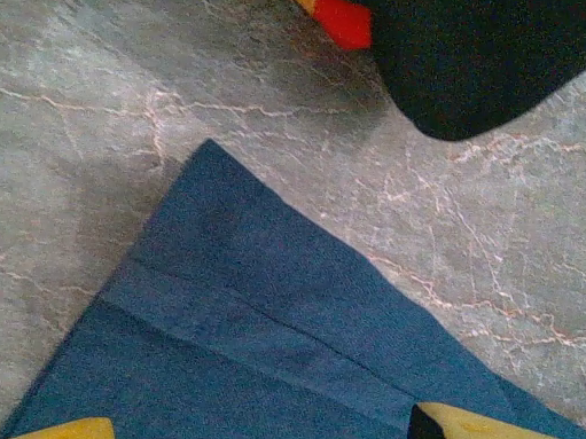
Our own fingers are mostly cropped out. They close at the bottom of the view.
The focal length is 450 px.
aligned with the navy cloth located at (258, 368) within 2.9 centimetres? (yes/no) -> yes
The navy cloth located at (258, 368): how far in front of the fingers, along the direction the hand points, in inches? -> That'd be 1.4 inches.
